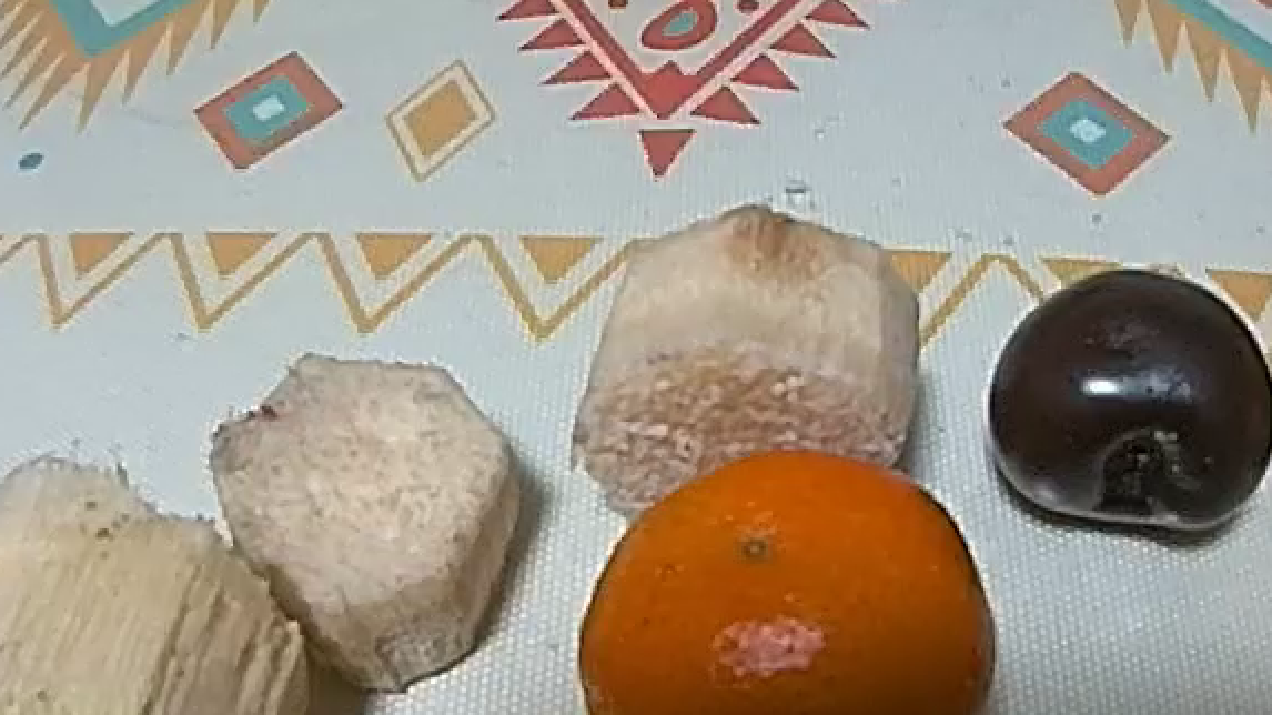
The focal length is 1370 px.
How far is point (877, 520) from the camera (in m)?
0.106
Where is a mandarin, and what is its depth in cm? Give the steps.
Pixel: (793, 633)
Edge pixels: (611, 556), (980, 697)
Size in the image = √((980 − 611)² + (697 − 556)²) = 395 px
True size ≈ 3.2 cm
Depth = focal length × true size ÷ size in the image = 1370 × 3.2 ÷ 395 = 11.1 cm
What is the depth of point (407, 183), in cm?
16.9
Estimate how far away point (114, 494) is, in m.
0.103
